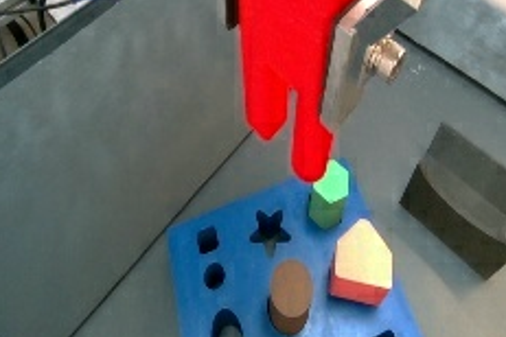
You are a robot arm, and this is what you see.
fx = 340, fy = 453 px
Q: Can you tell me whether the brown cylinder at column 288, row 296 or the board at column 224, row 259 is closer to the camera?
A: brown cylinder
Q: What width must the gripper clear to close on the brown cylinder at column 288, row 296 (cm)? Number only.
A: 4
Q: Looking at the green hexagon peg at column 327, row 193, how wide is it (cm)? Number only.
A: 4
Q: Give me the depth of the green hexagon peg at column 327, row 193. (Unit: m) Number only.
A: 0.36
